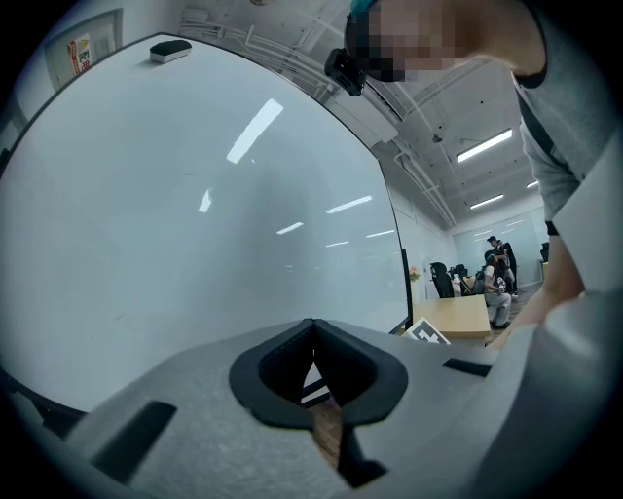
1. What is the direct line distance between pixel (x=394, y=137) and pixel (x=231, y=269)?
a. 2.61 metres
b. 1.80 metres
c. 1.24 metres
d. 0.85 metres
a
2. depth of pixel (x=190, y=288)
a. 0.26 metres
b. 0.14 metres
b
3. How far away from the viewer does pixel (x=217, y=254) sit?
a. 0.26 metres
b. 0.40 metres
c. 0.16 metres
c
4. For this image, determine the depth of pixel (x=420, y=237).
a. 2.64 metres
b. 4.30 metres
a
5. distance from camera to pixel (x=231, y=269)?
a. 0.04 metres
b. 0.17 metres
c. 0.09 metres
b
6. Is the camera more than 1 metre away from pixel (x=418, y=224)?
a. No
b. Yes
b
